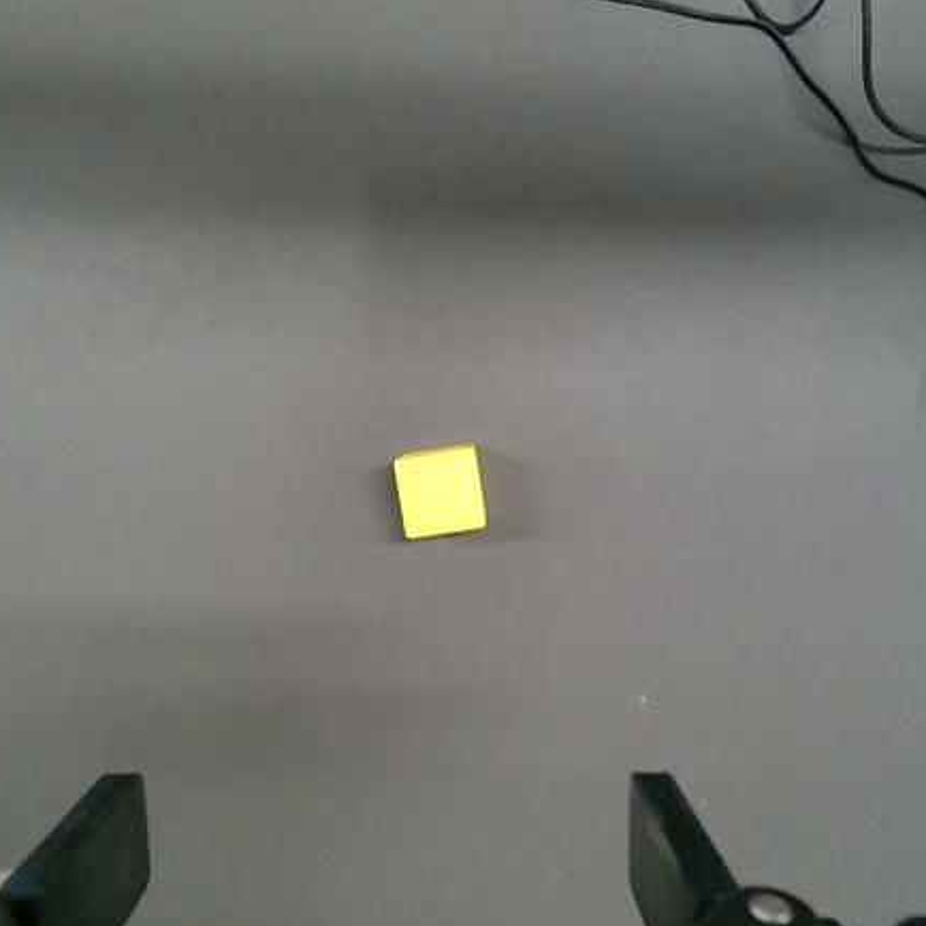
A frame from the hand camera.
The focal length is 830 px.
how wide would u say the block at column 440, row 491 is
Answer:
57 mm
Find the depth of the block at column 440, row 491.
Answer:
504 mm
